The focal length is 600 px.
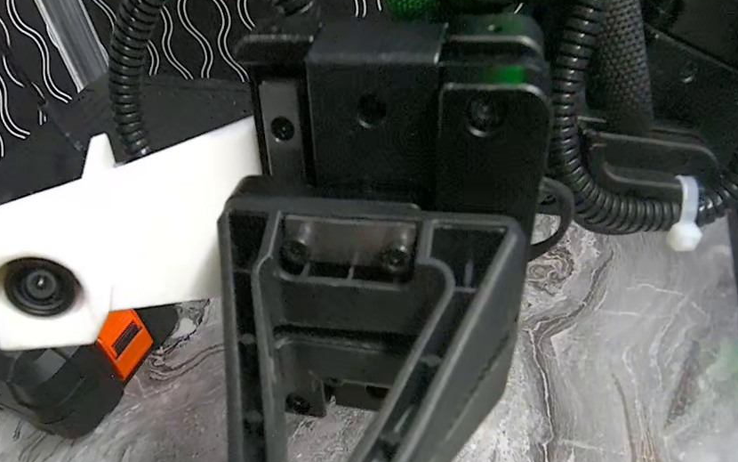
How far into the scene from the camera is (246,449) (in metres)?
0.10

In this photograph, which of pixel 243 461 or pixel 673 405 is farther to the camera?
pixel 673 405

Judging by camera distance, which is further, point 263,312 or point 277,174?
point 277,174

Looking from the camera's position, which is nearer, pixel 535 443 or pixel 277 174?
pixel 277 174

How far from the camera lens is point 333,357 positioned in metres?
0.13

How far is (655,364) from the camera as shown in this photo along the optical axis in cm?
40.3

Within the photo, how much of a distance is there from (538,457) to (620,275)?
16.3 centimetres

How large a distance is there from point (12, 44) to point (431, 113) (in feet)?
2.45

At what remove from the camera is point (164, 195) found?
147 mm

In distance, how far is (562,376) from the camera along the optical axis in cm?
40.6

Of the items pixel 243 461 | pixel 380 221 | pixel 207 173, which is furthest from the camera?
pixel 207 173

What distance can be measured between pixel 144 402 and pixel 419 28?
0.39 meters

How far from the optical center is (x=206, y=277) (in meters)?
0.16

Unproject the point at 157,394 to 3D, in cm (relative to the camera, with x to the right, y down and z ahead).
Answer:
(-16.5, 11.8, 43.6)

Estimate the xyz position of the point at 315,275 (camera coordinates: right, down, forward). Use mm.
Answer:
(-12, 9, 129)

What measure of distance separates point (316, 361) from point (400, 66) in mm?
60

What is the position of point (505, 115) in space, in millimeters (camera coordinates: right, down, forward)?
(25, -20, 121)

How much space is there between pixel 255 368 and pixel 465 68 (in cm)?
6.8

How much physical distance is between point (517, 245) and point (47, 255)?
110mm

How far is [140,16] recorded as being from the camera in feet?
0.49

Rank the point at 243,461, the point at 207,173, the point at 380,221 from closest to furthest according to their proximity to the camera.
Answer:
the point at 243,461, the point at 380,221, the point at 207,173

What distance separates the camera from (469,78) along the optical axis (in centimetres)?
12.1

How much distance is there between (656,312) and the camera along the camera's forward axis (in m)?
0.43
